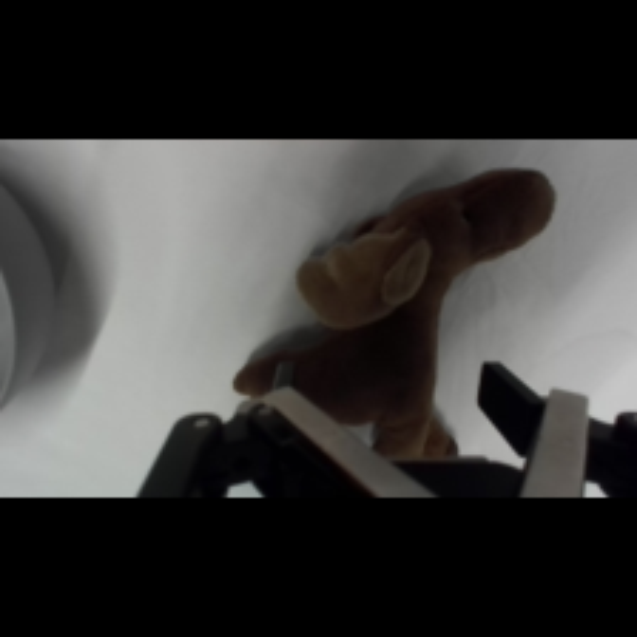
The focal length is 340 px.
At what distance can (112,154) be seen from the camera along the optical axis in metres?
0.182

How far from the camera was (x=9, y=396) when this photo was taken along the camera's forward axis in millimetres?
165

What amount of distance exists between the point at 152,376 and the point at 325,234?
0.143 meters

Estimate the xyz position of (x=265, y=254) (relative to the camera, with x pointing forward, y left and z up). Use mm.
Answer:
(200, 31, 40)

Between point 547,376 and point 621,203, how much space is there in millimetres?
111

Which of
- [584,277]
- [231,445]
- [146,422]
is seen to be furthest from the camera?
[146,422]

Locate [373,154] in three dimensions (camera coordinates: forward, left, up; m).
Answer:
(0.185, -0.029, 0.090)

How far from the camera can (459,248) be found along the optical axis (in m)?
0.153

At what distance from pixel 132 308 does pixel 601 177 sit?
28.0cm

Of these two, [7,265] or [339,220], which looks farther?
[339,220]

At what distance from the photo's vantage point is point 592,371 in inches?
8.94

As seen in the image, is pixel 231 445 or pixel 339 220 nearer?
pixel 231 445

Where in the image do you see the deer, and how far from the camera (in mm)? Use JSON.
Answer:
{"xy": [405, 300], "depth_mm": 149}

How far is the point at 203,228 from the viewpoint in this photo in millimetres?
195

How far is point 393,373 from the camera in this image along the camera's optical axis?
0.166 meters

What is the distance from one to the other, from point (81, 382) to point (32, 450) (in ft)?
0.227

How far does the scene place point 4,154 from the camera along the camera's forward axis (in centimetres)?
18.2

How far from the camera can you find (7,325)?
0.207 metres
